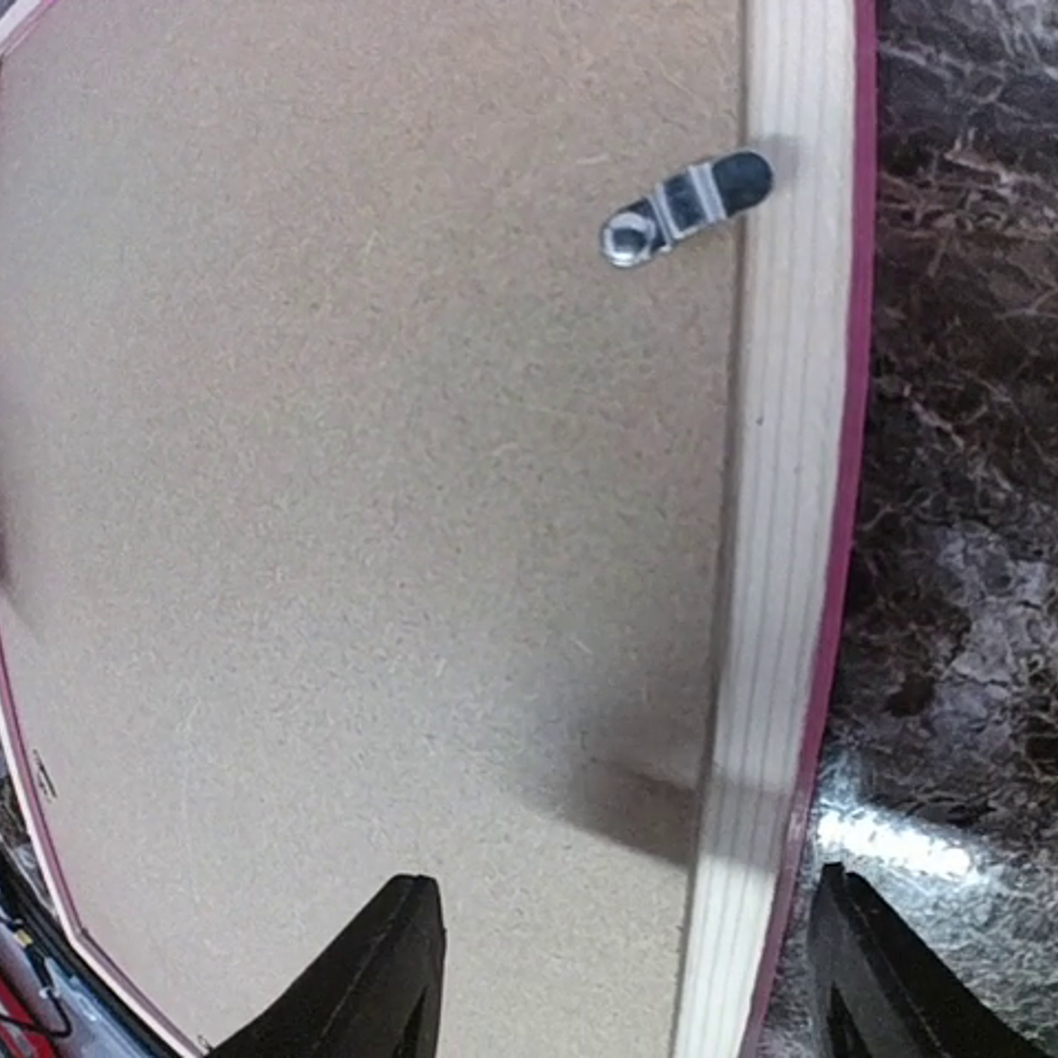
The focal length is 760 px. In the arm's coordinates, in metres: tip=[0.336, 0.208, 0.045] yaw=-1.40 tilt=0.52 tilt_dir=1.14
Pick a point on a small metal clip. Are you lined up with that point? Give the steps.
Small metal clip: pixel (710, 192)
Where the gripper would land: (692, 828)
Gap right in the image ≈ 0.005 m
Gap up in the image ≈ 0.095 m
Image right, in the arm's axes = (cos(yaw), sin(yaw)) = (cos(-1.40), sin(-1.40)) = (0.170, -0.985)
Image up, in the arm's axes = (-sin(yaw), cos(yaw)) = (0.985, 0.170)
Move = gap right * image right + gap up * image up = 0.005 * (0.170, -0.985) + 0.095 * (0.985, 0.170) = (0.094, 0.011) m
New position = tip + move = (0.336, 0.208) + (0.094, 0.011) = (0.430, 0.219) m
Distance to move = sqrt(0.094^2 + 0.011^2) = 0.095 m
Lined up (within 0.02 m)? 0.095 >= 0.02, so no
